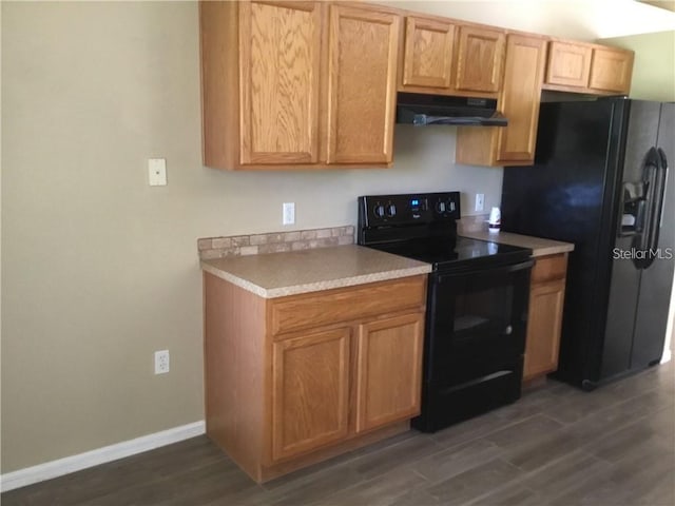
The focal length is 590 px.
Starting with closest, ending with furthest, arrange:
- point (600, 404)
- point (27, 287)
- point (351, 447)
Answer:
1. point (27, 287)
2. point (351, 447)
3. point (600, 404)

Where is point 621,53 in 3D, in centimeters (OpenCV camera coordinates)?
(189, -133, 391)

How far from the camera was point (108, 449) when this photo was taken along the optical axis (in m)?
2.65

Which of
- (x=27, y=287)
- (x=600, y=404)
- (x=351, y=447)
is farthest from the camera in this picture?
(x=600, y=404)

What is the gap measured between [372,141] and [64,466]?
201 cm

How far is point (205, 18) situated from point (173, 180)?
2.33ft

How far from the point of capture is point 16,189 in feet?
7.38

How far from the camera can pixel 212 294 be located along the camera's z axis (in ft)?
8.94

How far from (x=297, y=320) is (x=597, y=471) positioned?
1.56 m

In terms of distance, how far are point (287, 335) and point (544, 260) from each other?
1706mm

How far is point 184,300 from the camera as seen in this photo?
9.00 feet

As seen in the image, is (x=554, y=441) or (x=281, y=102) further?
(x=554, y=441)

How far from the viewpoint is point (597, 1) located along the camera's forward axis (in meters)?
4.06

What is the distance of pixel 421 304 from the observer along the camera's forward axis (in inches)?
109

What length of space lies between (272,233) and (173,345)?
715mm

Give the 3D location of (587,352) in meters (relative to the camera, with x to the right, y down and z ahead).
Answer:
(1.50, 0.60, 3.50)

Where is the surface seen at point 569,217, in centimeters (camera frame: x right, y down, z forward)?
(138, -21, 351)

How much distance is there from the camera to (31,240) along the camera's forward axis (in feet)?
7.60

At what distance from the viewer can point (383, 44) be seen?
273 cm

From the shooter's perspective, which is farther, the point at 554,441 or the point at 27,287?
the point at 554,441

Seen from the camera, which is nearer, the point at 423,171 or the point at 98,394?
the point at 98,394

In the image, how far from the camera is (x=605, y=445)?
2.91 metres

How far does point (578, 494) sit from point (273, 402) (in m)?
1.36
